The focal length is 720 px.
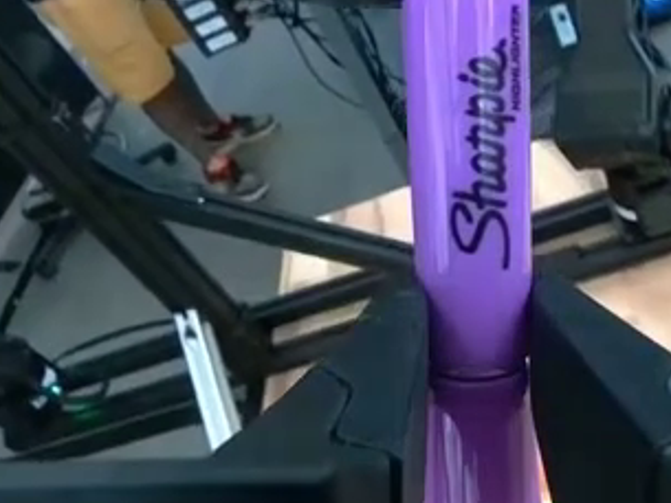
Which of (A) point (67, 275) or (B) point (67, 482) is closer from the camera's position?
(B) point (67, 482)

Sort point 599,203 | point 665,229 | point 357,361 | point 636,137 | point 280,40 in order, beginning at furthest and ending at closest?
1. point 280,40
2. point 599,203
3. point 665,229
4. point 636,137
5. point 357,361

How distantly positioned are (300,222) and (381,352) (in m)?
0.46

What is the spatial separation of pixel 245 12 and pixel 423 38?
162.5cm

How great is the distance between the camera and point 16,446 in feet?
2.40

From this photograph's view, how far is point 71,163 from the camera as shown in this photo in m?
0.48

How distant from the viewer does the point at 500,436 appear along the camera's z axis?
96 millimetres

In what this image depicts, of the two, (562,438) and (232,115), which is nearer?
(562,438)

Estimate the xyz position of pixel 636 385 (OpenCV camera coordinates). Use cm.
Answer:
(3.0, 1.3, 7.0)

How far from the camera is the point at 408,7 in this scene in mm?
89

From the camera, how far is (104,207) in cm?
51.0

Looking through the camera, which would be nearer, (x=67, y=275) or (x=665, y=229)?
(x=665, y=229)

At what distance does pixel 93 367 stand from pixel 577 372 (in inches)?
28.03

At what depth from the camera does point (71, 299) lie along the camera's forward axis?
101.37 inches

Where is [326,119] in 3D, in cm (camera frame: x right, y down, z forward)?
(-2.5, -46.8, 251.7)

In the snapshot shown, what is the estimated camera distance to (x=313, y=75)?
2.72m

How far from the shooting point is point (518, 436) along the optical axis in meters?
0.10

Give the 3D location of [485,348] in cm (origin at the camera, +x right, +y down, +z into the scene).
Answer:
(2.0, 1.3, 9.3)

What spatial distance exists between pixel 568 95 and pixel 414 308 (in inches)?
16.19

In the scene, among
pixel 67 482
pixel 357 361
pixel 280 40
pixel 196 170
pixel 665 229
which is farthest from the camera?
pixel 280 40

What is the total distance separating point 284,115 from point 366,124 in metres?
0.43

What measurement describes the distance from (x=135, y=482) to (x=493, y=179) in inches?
2.46

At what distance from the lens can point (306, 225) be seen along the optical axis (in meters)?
0.54
